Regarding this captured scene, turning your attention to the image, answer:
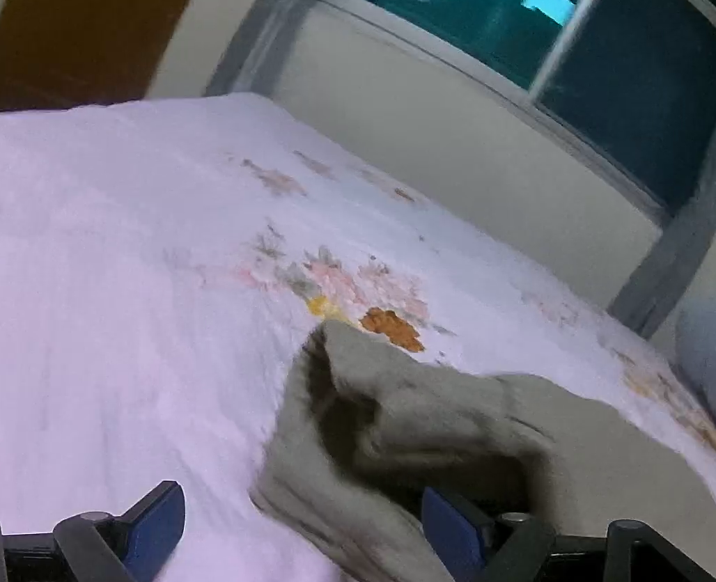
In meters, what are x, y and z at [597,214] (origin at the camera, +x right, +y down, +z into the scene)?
(0.920, -0.316, 1.852)

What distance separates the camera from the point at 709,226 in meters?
1.735

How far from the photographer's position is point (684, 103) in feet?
5.676

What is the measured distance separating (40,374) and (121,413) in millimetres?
36

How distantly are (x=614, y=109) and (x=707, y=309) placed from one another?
0.855 meters

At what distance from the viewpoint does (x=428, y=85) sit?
171.1cm

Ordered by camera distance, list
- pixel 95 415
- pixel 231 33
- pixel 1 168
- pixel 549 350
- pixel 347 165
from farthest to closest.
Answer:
pixel 231 33 → pixel 347 165 → pixel 549 350 → pixel 1 168 → pixel 95 415

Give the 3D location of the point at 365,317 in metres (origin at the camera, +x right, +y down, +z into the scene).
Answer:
(0.006, 0.021, 0.426)

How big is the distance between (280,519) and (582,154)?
1953 millimetres

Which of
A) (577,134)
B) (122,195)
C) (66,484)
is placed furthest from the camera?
(577,134)

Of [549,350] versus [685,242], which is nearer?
[549,350]

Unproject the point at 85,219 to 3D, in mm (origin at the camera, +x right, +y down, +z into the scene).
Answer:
(-170, -50, 299)

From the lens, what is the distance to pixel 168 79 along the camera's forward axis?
1.645 meters

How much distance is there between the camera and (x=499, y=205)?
6.001ft

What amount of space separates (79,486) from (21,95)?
6.800 feet

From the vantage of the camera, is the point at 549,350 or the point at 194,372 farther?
the point at 549,350

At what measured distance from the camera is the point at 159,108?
657 mm

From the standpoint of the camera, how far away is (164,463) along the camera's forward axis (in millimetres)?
174

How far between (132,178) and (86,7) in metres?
1.692

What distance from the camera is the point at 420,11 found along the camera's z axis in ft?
5.536

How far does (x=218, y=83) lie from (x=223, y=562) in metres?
1.634

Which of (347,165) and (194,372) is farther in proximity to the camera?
(347,165)

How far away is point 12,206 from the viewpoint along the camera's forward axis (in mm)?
257
